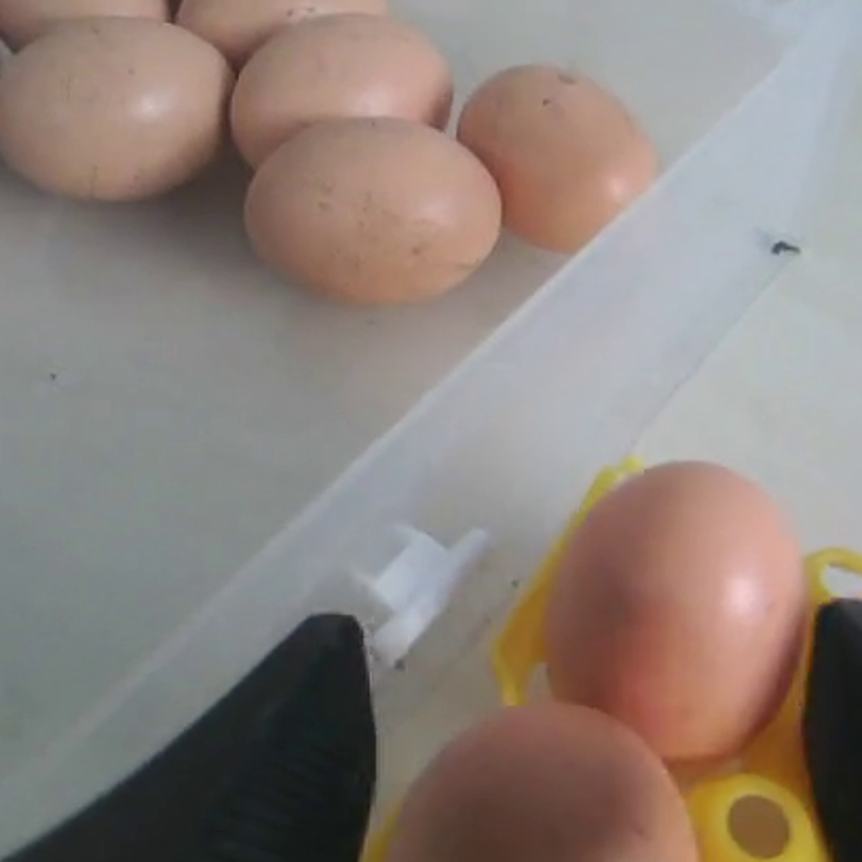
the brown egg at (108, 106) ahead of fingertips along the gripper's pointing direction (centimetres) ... 15
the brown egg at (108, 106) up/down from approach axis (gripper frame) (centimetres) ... up: 5
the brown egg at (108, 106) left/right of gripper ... left
